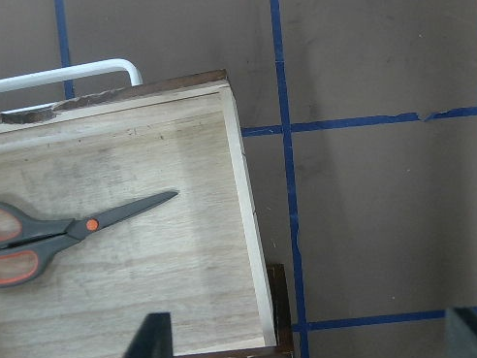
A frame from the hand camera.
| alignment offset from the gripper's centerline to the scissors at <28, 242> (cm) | left by 23.3, down by 4.3 |
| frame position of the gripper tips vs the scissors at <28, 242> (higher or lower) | lower |
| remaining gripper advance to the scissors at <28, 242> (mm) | 242 |
